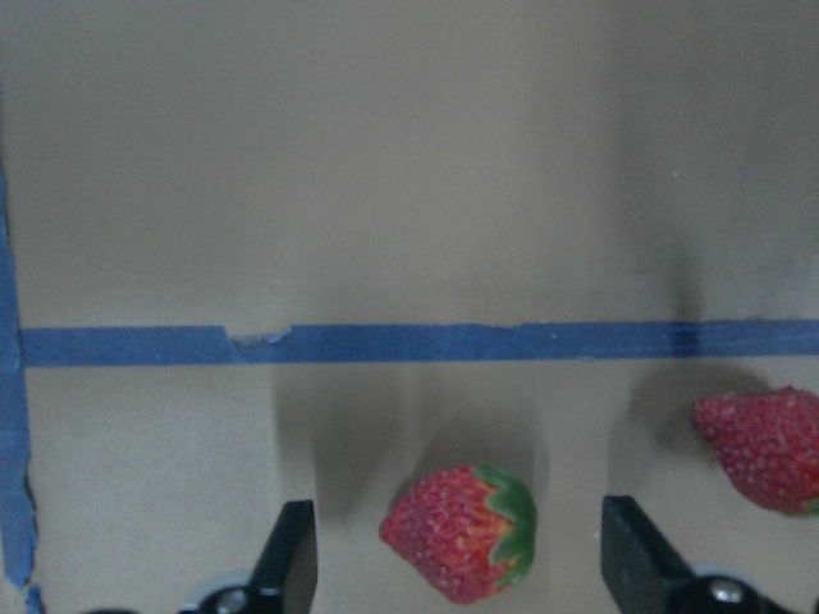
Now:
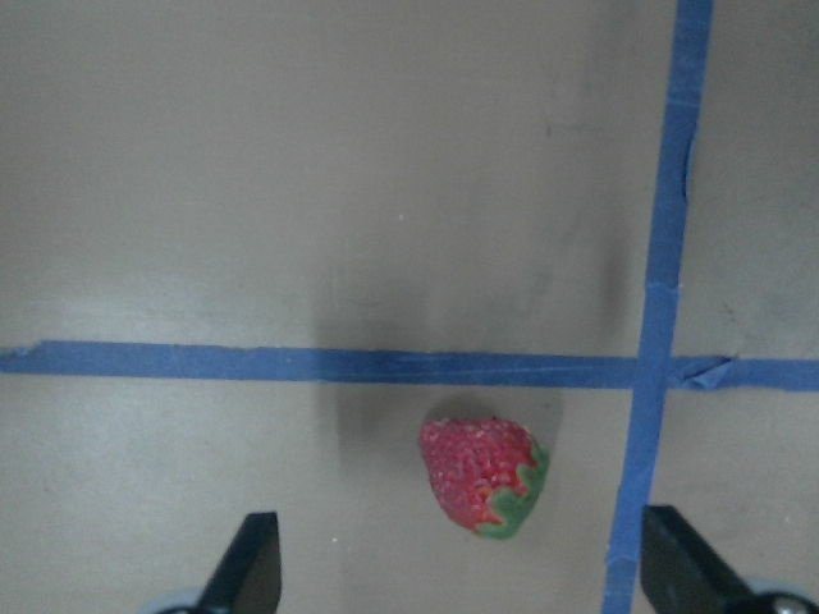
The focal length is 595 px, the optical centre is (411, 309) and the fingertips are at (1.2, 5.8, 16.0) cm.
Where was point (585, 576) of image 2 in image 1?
out of view
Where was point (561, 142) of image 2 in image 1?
out of view
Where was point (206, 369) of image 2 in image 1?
[467, 349]
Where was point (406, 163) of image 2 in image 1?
[680, 113]
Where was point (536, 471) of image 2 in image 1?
out of view
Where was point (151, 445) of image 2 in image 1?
[408, 436]
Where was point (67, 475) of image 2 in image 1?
[317, 468]
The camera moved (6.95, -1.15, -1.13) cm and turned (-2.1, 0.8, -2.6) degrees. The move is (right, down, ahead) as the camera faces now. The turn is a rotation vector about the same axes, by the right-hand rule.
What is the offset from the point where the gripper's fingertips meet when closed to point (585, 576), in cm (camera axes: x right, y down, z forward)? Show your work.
Same point in image 1: out of view, so can't triangulate
Estimated depth ≈ 18.8 cm
Right of the camera = (x - centre x) × depth / focal length = (585 - 411) × 18.8 / 595 = 5.5 cm
Down from the camera = (y - centre y) × depth / focal length = (576 - 309) × 18.8 / 595 = 8.4 cm
Offset = (right, down, depth) - fingertips = (5.5, 8.4, 18.8) - (1.2, 5.8, 16.0) = (4.3, 2.6, 2.8) cm
Between the fingers? no
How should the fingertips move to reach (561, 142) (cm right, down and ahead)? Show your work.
Same point in image 1: out of view, so can't triangulate
Estimated depth ≈ 16.0 cm
Right of the camera = (x - centre x) × depth / focal length = (561 - 411) × 16.0 / 595 = 4.0 cm
Down from the camera = (y - centre y) × depth / focal length = (142 - 309) × 16.0 / 595 = -4.5 cm
Offset = (right, down, depth) - fingertips = (4.0, -4.5, 16.0) - (1.2, 5.8, 16.0) = (2.8, -10.3, 0.0) cm
Between the fingers? no
